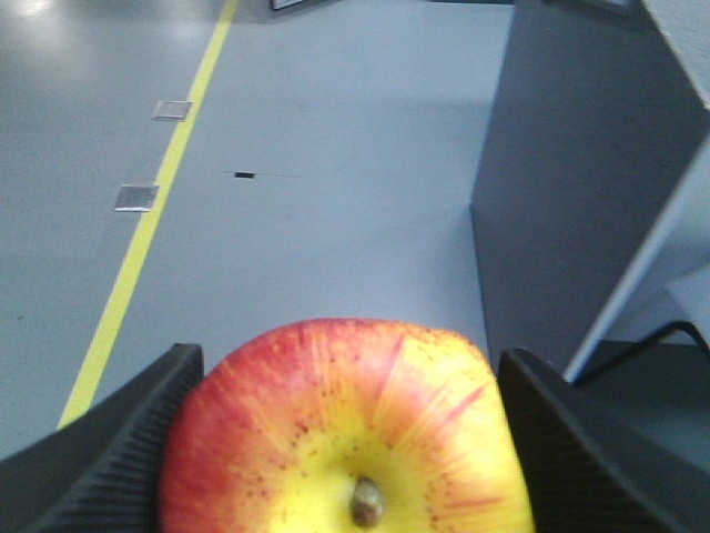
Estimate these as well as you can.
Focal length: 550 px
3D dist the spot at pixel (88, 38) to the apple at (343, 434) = 2.7 meters.
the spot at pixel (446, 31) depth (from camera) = 2.4 meters.
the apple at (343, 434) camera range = 0.1 meters.
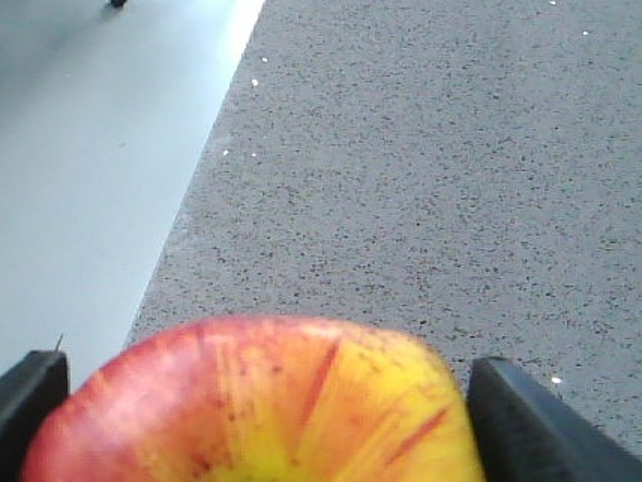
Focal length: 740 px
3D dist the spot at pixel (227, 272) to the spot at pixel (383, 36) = 0.3 meters.
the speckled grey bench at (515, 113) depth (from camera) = 0.6 meters.
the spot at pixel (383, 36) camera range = 0.7 meters.
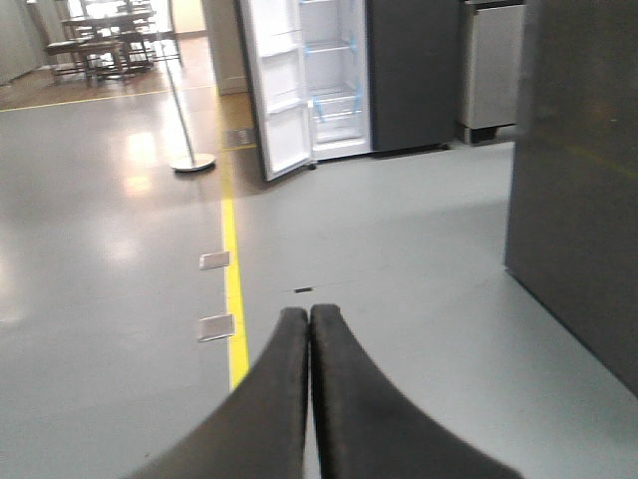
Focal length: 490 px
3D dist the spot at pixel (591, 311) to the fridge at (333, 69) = 2.3 meters.
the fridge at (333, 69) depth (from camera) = 3.1 meters.
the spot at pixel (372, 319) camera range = 1.6 meters.
